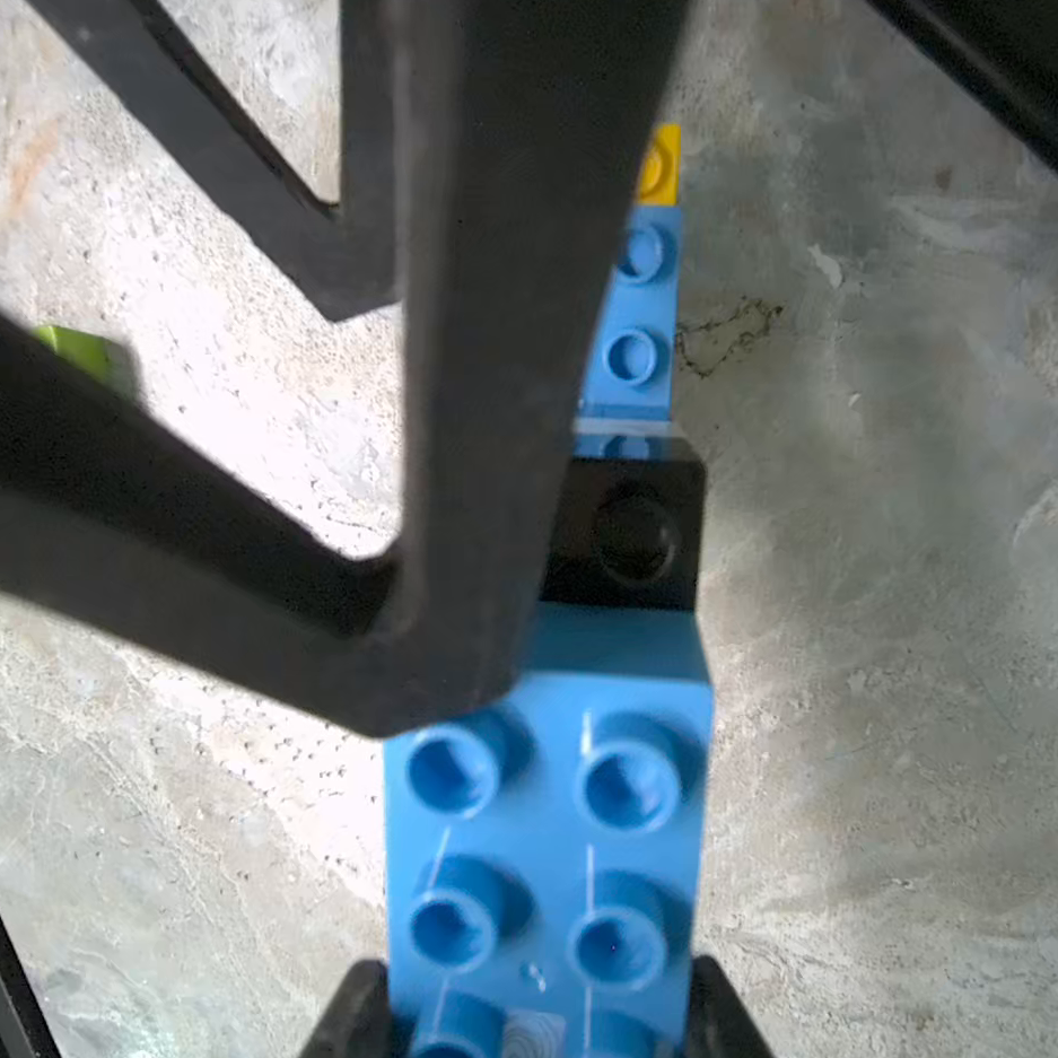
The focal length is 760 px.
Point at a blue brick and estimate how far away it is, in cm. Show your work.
Pixel: (541, 794)
Opposite edges: (389, 909), (690, 934)
Apparent size = sqrt((690 - 389)^2 + (934 - 909)^2) = 302 px
Actual size: about 2.8 cm
Depth = focal length * actual size / apparent size = 760 * 2.8 / 302 = 7.0 cm
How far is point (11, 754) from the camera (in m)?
0.233
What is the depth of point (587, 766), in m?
0.067
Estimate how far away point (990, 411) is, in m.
0.193
